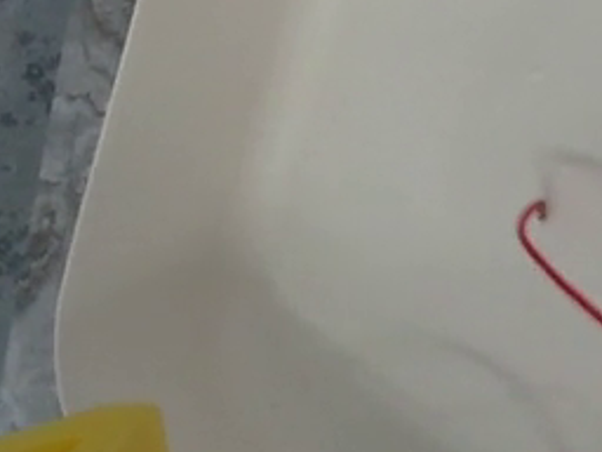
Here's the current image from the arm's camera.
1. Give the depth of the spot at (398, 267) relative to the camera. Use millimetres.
Maybe 344 millimetres.
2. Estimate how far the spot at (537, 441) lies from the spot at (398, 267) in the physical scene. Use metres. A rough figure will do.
approx 0.08 metres
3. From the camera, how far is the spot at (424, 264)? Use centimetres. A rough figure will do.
Around 33 centimetres.
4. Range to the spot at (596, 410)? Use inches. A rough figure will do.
Roughly 11 inches.
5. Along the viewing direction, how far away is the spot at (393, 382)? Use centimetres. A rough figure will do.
Roughly 35 centimetres from the viewpoint.
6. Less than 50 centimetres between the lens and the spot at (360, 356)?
Yes
